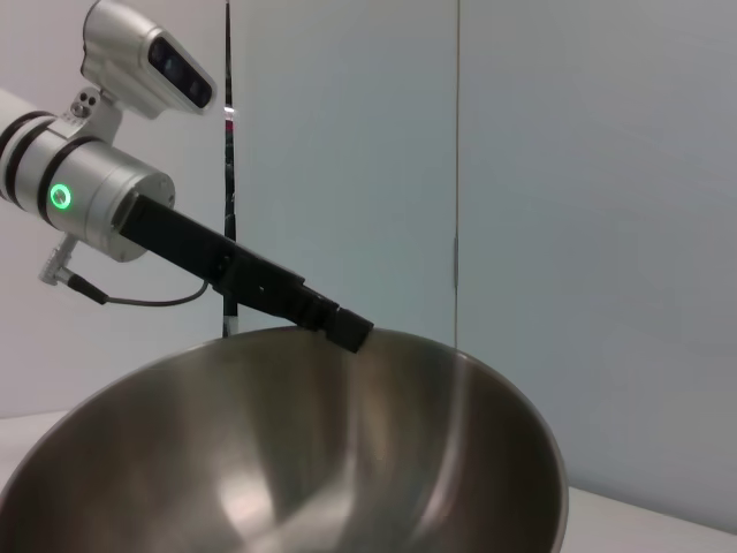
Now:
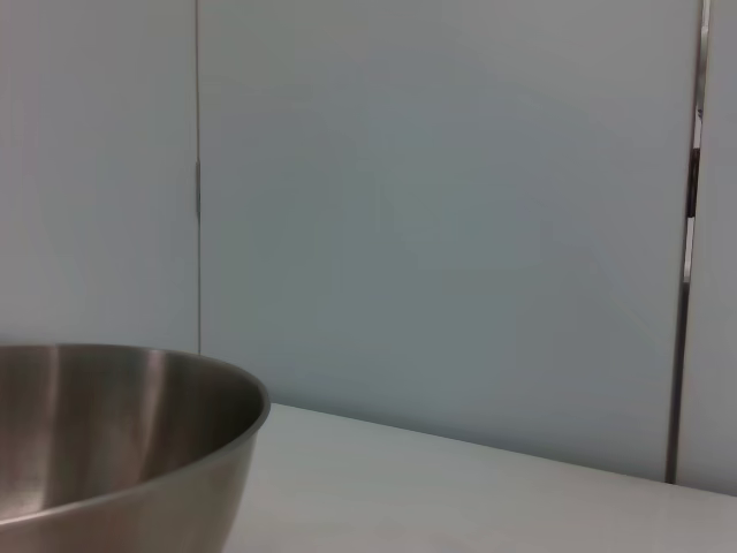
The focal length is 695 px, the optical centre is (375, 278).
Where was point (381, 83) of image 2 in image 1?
[645, 158]
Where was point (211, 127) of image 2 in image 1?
[470, 206]
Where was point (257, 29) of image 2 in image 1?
[515, 114]
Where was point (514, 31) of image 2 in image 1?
out of view
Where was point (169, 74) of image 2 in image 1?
[432, 160]
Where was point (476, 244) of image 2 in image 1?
out of view
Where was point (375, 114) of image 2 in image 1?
[639, 189]
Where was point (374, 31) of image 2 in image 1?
[637, 108]
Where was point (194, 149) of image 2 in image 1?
[453, 227]
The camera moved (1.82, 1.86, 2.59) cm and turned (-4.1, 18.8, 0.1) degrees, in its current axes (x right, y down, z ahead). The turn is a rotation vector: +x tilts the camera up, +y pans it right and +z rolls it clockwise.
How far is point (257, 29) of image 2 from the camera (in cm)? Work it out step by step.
In image 1: (515, 114)
Lens distortion: small
Corrected for the turn = (515, 114) rotated by (4.1, -18.8, -0.1) degrees = (285, 62)
Parallax in y = 62 - 29 = 33 px
Pixels from centre = 62 - 278 = -216 px
Depth = (focal length · move down - pixels from centre · move ahead) / parallax = (695 · 1.86 - (-216) · 2.59) / 33 = (1292.7 - (-559.44)) / 33 = 1852.14 / 33 = 56.1 cm
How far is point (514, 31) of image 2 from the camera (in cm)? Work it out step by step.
In image 1: out of view, so can't triangulate
Depth by eye ≈ 47.3 cm
